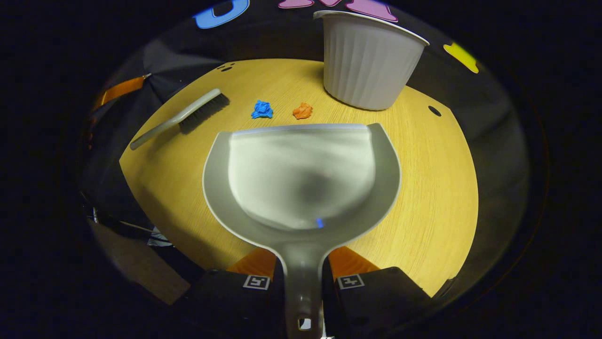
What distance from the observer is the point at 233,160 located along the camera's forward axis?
0.600ft

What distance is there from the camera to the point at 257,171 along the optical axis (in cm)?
17.9

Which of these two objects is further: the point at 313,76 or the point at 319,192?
the point at 313,76

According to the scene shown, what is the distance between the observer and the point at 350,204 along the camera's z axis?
15.8 cm

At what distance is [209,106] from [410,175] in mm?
455

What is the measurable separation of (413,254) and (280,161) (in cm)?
27.0

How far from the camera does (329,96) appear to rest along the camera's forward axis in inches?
12.37

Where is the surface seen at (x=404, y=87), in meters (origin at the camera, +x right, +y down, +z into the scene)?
(0.372, -0.350, 0.360)

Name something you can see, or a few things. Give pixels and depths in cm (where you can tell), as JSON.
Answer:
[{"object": "garbage bin", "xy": [367, 61]}, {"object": "blue scrap", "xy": [262, 108], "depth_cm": 27.5}]

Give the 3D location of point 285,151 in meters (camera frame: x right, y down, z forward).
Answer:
(-0.020, -0.030, 0.183)

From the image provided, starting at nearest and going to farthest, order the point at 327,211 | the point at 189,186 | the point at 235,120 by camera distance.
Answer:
1. the point at 327,211
2. the point at 189,186
3. the point at 235,120

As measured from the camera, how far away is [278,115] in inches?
11.19

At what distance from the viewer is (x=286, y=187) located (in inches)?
6.85

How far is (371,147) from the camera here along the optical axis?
6.81 inches

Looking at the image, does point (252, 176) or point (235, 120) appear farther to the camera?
point (235, 120)

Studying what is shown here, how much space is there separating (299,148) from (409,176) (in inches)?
8.07

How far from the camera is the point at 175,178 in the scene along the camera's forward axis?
223 millimetres

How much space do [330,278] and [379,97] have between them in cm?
34.1
